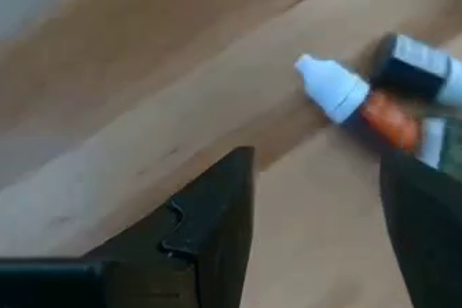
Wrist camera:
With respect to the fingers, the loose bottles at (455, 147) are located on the right.
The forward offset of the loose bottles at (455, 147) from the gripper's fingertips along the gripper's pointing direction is 4.5 cm.
